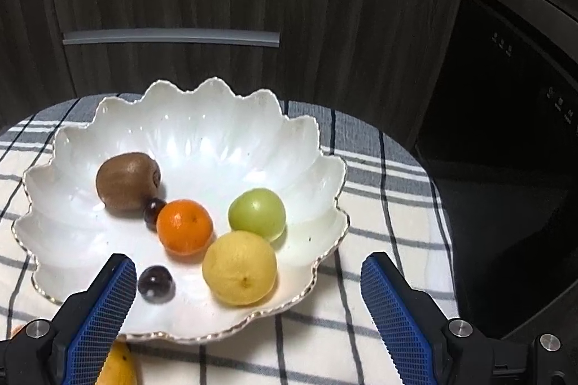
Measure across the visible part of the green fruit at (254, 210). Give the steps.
True span ≈ 4.5 cm
Edges: (232, 203), (285, 221)
Apparent span = sqrt((285 - 232)^2 + (221 - 203)^2) = 56 px
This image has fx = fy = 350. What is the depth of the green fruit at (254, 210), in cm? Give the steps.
Depth = focal length * true span / apparent span = 350 * 4.5 / 56 = 28.1 cm
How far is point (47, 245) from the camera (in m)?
0.252
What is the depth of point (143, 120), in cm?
37.0
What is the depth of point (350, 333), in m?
0.245
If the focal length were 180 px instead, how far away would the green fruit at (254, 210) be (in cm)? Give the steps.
Depth = focal length * true span / apparent span = 180 * 4.5 / 56 = 14.5 cm
